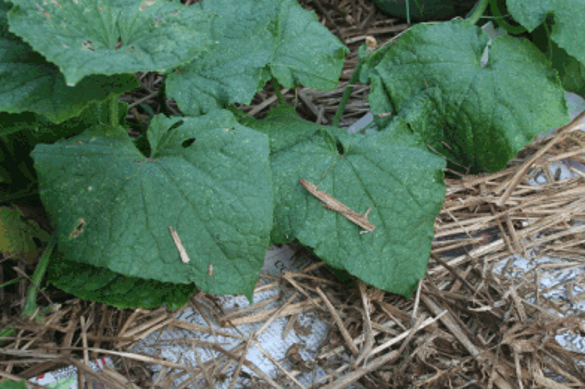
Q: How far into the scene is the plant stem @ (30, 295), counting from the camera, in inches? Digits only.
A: 20.4
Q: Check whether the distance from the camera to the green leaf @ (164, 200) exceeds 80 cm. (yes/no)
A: No
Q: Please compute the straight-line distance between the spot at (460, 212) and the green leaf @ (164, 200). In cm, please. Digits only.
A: 23.0
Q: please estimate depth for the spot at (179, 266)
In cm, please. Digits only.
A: 49.5
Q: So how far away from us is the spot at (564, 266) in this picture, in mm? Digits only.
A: 600
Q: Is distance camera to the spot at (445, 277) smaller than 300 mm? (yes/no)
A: No
